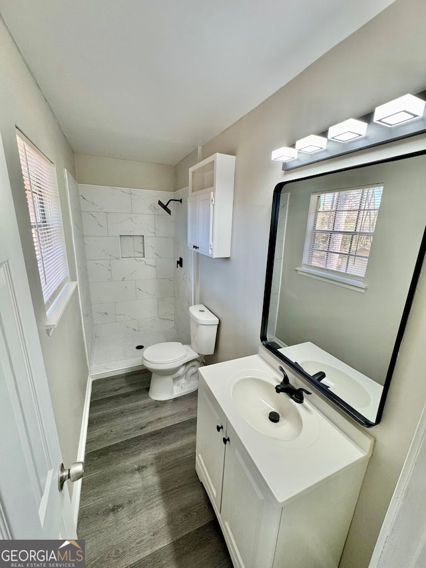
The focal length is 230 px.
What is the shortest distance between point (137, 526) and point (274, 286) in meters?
1.56

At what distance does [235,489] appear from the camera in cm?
104

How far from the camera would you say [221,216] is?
5.70 ft

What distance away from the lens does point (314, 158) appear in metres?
1.07

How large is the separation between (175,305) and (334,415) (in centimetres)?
262

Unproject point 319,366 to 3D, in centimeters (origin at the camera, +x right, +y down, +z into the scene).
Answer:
(53, 41, 114)

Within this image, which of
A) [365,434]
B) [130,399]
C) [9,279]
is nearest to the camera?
[9,279]

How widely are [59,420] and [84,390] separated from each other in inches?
41.4

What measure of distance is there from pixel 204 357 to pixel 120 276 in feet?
5.17

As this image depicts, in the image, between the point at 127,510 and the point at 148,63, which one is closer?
the point at 148,63

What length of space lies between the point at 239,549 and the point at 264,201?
177cm

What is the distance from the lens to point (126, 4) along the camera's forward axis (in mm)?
797

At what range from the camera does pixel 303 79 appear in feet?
3.62

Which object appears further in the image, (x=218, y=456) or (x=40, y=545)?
(x=218, y=456)

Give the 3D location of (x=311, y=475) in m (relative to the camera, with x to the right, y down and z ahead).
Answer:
(0.35, 0.69, 0.83)

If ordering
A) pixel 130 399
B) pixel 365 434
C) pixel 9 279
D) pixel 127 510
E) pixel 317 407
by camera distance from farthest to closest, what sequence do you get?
pixel 130 399 → pixel 127 510 → pixel 317 407 → pixel 365 434 → pixel 9 279

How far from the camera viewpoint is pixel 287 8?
31.2 inches

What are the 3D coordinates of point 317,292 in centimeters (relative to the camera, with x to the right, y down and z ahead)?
(52, 4, 115)

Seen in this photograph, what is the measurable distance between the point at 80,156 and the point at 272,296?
8.69 feet

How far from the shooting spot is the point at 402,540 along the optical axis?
41 centimetres

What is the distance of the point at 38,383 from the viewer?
24.1 inches

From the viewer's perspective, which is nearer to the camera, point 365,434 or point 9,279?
point 9,279

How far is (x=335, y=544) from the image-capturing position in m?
1.01
